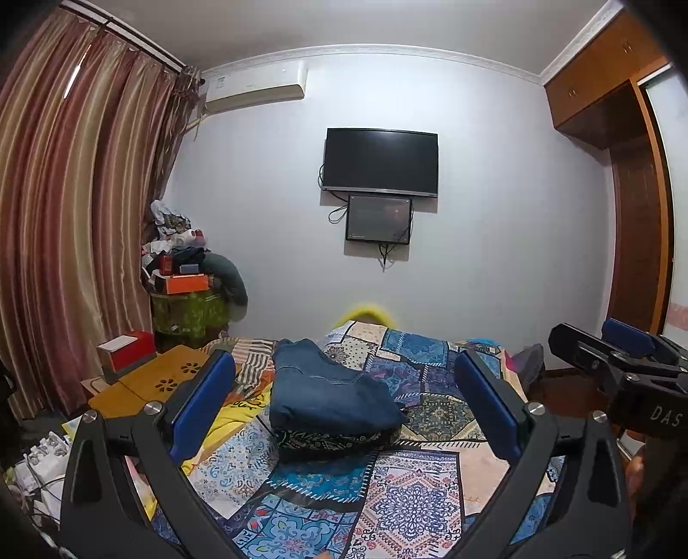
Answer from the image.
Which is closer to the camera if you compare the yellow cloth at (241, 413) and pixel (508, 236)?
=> yellow cloth at (241, 413)
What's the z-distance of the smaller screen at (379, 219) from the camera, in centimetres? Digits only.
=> 157.5
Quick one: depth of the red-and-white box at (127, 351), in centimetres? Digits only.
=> 77.9
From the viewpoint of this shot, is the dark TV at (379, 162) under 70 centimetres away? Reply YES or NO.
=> NO
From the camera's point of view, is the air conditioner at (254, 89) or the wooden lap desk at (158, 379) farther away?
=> air conditioner
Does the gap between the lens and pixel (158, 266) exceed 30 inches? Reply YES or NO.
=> YES
